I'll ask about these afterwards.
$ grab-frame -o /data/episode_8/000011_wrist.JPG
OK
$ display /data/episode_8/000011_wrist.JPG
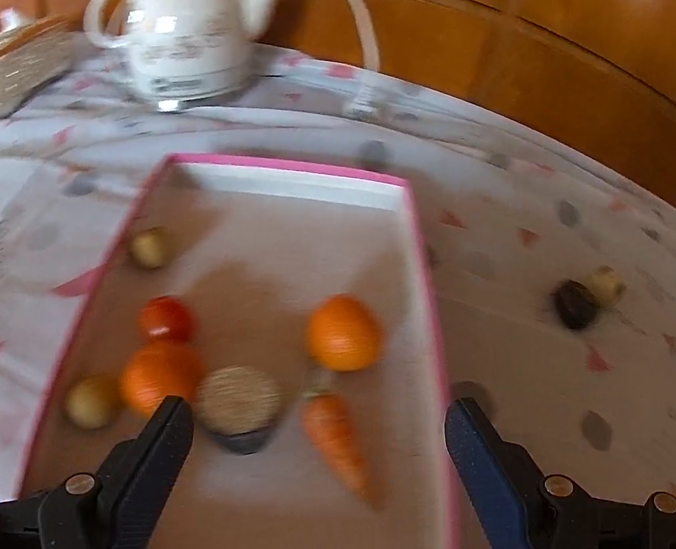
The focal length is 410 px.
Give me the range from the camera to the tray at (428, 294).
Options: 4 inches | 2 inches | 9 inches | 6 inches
9 inches
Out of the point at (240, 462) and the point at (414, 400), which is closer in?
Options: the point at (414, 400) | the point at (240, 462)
the point at (240, 462)
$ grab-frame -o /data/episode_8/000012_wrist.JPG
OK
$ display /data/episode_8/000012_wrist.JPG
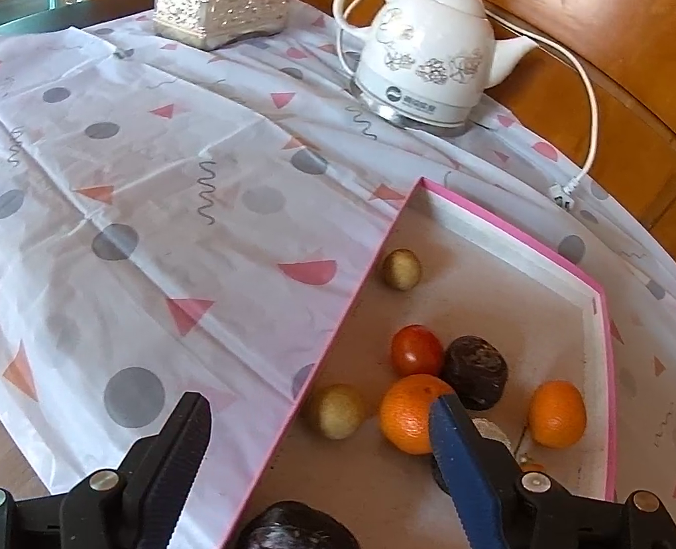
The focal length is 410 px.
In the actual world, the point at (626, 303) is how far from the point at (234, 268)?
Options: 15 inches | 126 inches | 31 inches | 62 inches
15 inches
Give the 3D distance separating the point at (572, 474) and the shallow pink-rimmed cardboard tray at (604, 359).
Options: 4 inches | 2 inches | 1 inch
4 inches
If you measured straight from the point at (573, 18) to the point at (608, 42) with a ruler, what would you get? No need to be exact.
2 inches
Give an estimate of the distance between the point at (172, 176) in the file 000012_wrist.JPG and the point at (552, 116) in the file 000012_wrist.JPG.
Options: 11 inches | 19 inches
19 inches
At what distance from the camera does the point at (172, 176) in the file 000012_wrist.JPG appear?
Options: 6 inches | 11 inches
11 inches
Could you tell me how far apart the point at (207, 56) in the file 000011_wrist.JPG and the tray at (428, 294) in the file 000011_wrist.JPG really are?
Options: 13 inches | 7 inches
13 inches
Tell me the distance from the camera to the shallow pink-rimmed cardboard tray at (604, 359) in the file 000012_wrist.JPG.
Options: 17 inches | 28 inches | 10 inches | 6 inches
10 inches
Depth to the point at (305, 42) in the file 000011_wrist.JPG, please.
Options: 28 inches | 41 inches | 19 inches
19 inches
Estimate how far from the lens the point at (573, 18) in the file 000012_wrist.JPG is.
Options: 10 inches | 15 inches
15 inches
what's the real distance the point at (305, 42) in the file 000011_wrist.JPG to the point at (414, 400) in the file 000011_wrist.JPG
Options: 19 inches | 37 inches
19 inches
